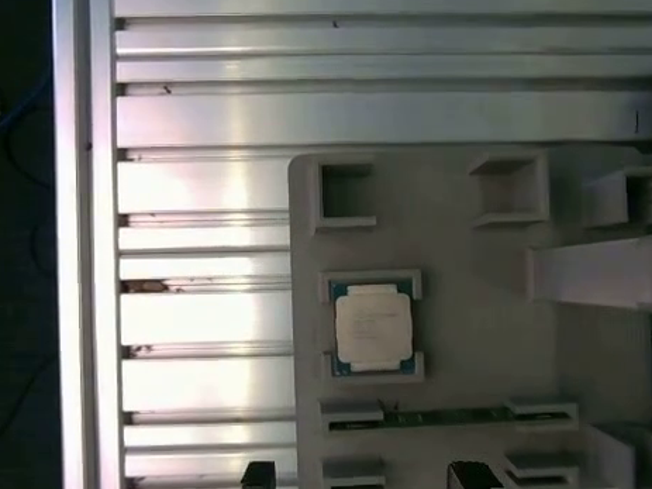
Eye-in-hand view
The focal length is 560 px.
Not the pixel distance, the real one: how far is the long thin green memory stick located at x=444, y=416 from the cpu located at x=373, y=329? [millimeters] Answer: roughly 68 mm
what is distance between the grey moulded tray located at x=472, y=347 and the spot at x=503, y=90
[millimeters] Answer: roughly 158 mm
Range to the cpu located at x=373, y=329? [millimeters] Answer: roughly 315 mm
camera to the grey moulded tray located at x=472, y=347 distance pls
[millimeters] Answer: roughly 330 mm
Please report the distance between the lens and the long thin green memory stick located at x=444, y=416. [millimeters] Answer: roughly 322 mm
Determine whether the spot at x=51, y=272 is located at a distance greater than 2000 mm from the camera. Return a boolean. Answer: false
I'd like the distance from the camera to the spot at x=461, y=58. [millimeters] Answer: roughly 346 mm
